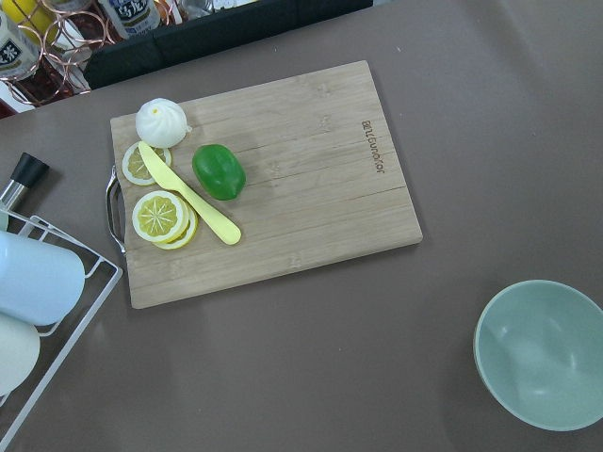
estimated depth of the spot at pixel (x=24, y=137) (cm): 56
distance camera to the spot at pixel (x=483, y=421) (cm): 44
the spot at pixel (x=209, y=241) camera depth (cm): 49
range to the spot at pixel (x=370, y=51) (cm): 57
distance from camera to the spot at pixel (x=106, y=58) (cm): 55
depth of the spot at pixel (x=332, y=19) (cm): 59
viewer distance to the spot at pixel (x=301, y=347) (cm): 47
